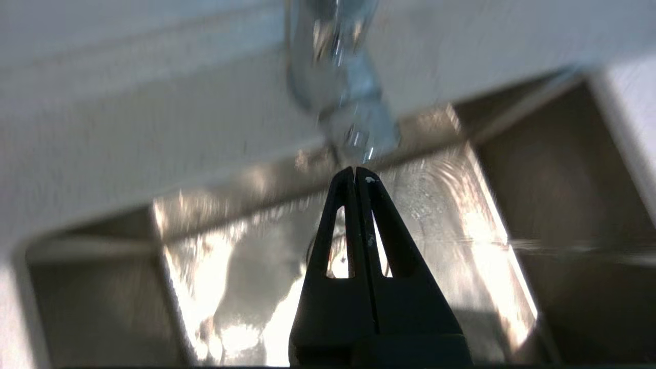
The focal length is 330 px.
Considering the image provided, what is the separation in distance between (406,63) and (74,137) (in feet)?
0.81

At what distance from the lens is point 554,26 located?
0.26 m

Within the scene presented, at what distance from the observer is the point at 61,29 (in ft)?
0.62

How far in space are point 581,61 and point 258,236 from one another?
37.8 cm

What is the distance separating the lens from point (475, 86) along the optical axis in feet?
0.82

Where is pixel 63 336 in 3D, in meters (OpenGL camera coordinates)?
(-0.203, -0.114, -0.252)

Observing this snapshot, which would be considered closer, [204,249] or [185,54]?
[185,54]

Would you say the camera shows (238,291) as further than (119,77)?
Yes

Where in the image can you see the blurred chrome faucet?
(354,118)

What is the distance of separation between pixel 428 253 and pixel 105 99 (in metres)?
0.40

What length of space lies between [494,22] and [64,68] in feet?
0.99

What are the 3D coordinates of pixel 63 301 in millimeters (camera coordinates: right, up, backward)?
(-211, -90, -262)

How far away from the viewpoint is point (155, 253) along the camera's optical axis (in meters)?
0.42

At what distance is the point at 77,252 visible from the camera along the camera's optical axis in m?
0.28

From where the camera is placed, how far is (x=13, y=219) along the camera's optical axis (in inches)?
9.01

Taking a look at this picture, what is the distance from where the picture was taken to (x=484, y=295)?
1.502 ft

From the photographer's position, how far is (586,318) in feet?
1.14

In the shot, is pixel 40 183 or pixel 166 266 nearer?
pixel 40 183
